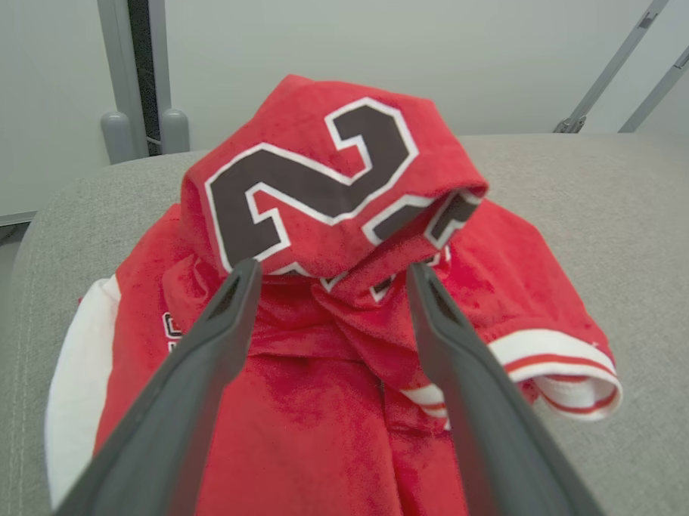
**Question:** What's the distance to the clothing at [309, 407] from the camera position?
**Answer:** 13.1cm.

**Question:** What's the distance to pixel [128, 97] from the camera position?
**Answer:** 49.9cm.

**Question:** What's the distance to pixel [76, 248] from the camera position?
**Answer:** 23.1cm.

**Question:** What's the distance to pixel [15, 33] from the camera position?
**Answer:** 38.5cm.

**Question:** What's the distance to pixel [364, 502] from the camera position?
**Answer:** 11.2cm.

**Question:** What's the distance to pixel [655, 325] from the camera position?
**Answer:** 28.0cm.

